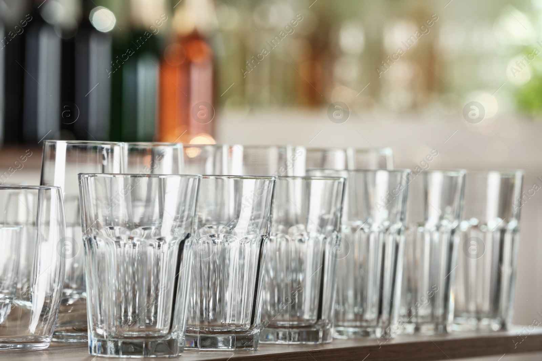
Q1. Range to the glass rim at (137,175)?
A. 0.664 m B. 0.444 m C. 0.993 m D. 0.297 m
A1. A. 0.664 m

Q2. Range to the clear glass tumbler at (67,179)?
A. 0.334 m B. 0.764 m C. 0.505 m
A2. B. 0.764 m

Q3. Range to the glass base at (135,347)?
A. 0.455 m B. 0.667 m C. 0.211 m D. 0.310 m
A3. B. 0.667 m

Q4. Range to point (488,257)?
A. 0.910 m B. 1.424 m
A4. A. 0.910 m

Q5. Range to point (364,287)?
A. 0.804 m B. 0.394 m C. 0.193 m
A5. A. 0.804 m

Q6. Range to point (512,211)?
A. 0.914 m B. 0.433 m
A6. A. 0.914 m

